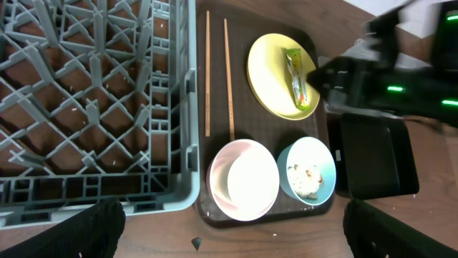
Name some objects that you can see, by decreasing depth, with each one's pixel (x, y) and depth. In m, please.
- black plastic container: [373, 156]; 0.580 m
- yellow plate: [268, 74]; 0.472 m
- light blue cup: [306, 151]; 0.453 m
- dark brown placemat: [252, 121]; 0.432 m
- pink bowl: [217, 170]; 0.365 m
- gray plastic dish rack: [99, 102]; 0.313 m

